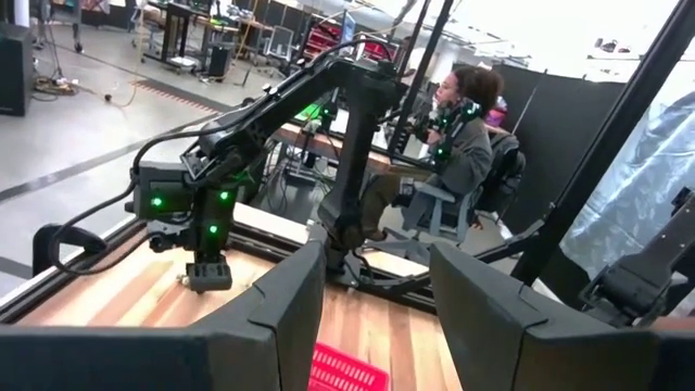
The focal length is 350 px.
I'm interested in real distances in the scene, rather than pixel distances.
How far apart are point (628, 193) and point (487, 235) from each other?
4.704 feet

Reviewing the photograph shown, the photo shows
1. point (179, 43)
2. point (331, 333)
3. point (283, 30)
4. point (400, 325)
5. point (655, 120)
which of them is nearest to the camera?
point (331, 333)

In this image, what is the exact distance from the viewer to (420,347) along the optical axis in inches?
24.81

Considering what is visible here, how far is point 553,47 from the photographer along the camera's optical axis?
4.18 metres

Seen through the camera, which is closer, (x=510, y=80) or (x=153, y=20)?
(x=510, y=80)

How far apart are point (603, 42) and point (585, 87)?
1.26 metres

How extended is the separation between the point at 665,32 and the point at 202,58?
607.9cm

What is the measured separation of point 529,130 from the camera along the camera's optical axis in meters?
3.78

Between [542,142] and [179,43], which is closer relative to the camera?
[542,142]

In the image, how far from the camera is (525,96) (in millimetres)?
3999

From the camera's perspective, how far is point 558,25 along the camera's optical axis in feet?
13.39

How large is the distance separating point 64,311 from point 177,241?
167 mm

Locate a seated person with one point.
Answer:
[462, 141]

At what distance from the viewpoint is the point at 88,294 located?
0.50 meters

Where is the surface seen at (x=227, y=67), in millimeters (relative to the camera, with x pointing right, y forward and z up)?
(-1969, 5637, 2103)

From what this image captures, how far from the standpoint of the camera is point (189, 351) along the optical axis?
3.4 cm

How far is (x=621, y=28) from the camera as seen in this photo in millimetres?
3812

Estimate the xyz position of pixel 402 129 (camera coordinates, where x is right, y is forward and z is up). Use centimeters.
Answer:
(27.7, 185.8, 36.2)
